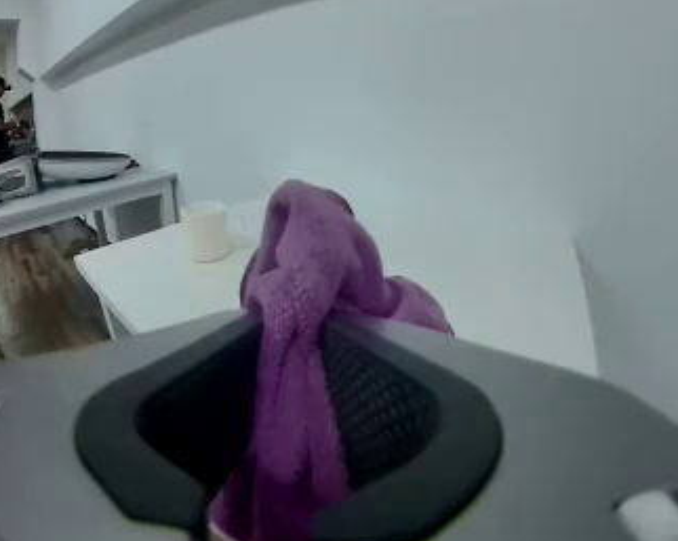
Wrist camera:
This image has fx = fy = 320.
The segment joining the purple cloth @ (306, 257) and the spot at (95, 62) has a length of 2194mm.
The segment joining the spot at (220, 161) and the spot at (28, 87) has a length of 3039mm.
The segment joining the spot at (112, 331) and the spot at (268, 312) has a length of 654mm.
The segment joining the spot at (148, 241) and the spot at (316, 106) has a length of 526mm.
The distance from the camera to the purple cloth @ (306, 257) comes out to 106mm.
